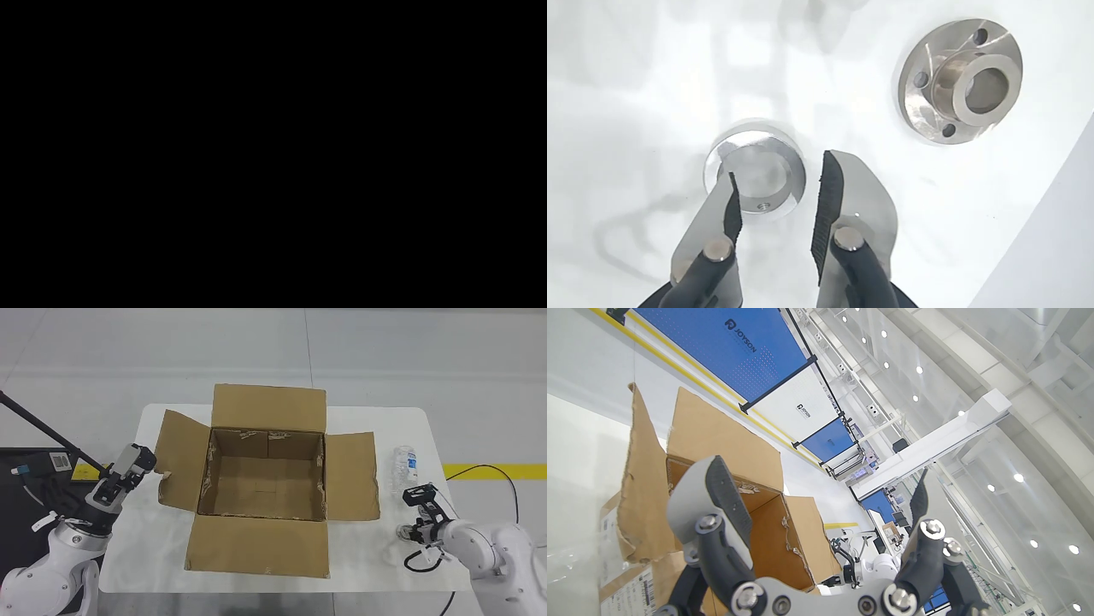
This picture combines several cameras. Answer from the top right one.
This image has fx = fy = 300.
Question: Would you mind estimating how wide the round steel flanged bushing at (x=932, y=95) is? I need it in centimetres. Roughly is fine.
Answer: 5 centimetres

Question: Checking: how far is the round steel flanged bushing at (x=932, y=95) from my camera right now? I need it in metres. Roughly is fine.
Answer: 0.14 metres

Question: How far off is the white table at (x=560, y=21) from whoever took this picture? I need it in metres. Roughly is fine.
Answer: 0.13 metres

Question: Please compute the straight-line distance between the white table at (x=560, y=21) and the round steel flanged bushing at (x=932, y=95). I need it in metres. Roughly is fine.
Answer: 0.17 metres

